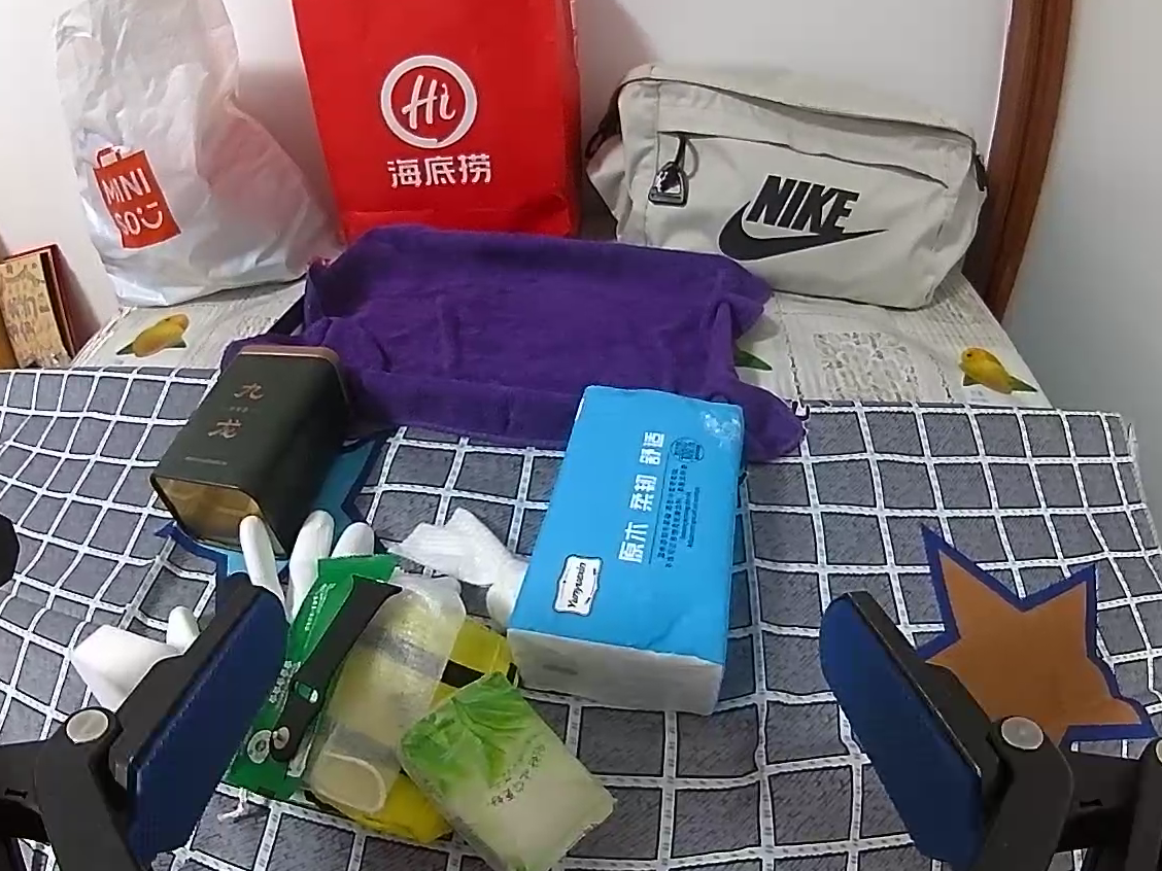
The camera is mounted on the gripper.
the blue tissue pack at pixel (621, 604) compared to the grey Nike pouch, nearer	blue tissue pack
required jaw opening for the blue tissue pack at pixel (621, 604) (centimetres)	8.5
measured distance the grey Nike pouch at pixel (845, 192) to the pale green tissue pack at pixel (484, 758) (centimetres)	48.2
distance camera to the purple towel (centimetres)	48.0
distance between the blue tissue pack at pixel (621, 604) and the purple towel at pixel (449, 331) (centimetres)	29.4
